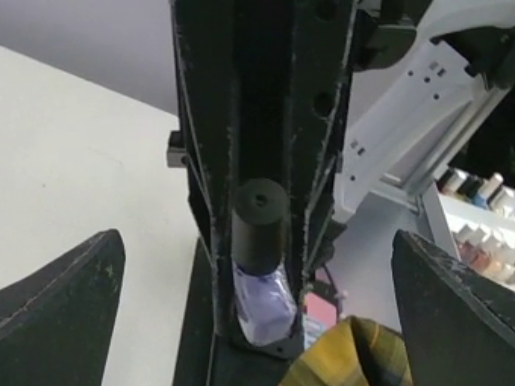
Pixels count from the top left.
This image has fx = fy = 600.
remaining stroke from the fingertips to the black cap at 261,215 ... 1.1 centimetres
